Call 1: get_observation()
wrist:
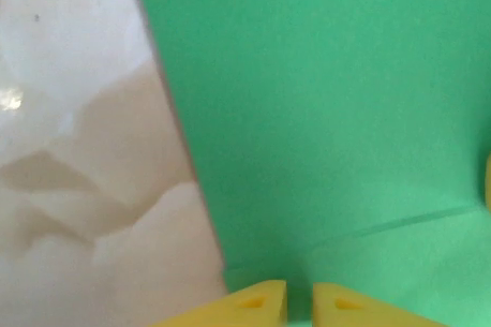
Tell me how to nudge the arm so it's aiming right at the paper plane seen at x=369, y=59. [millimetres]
15 mm to the right, 49 mm up
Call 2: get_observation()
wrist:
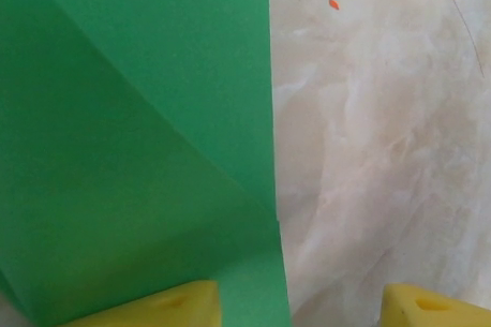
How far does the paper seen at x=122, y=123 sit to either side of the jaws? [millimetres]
31 mm to the left
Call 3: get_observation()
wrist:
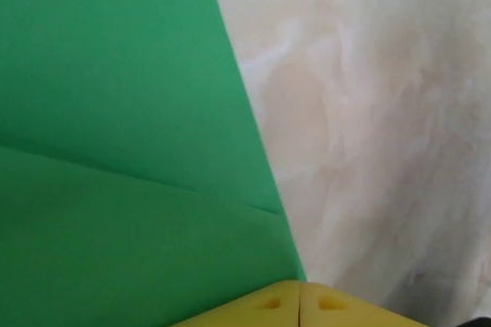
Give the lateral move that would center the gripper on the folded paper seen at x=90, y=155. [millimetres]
31 mm to the left
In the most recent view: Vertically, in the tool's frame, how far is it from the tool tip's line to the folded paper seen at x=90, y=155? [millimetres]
44 mm up
